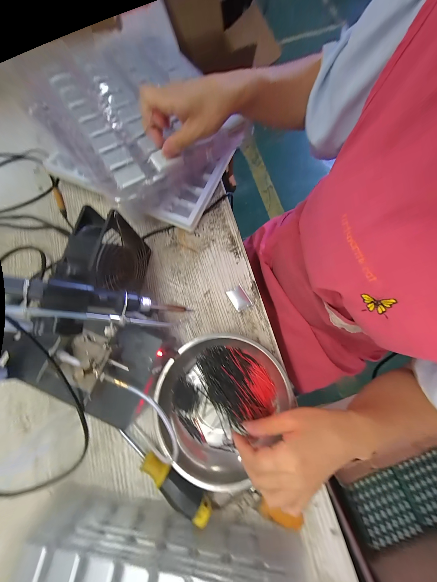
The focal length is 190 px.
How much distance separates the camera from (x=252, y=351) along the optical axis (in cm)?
29.2

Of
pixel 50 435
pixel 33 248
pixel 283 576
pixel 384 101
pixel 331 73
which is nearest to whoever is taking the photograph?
pixel 384 101

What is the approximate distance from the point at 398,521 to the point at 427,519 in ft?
0.254

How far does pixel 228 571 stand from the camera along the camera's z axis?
0.651ft

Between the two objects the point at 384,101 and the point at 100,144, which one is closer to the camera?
the point at 384,101

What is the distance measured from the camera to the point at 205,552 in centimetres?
21.2

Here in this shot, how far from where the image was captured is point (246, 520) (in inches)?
9.86

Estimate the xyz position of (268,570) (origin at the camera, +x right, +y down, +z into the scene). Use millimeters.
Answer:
(55, 305, 203)

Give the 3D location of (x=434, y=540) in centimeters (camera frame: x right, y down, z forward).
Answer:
(63.6, 73.7, 54.9)

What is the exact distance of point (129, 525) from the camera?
227mm

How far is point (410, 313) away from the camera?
0.653 ft

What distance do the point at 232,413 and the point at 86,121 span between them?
49.5 centimetres

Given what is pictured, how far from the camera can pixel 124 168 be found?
0.264 m

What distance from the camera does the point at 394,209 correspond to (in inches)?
7.33

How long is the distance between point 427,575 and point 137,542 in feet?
2.771

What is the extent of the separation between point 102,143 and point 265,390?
43.7cm

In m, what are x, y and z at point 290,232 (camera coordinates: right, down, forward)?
(0.142, -0.114, 0.365)

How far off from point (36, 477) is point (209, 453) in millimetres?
252

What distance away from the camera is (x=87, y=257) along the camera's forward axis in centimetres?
22.2

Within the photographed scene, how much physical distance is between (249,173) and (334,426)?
1122mm

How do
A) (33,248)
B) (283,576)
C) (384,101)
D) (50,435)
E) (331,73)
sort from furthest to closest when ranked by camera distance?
(33,248)
(50,435)
(331,73)
(283,576)
(384,101)

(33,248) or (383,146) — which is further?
(33,248)

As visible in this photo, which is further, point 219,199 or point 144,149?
point 219,199
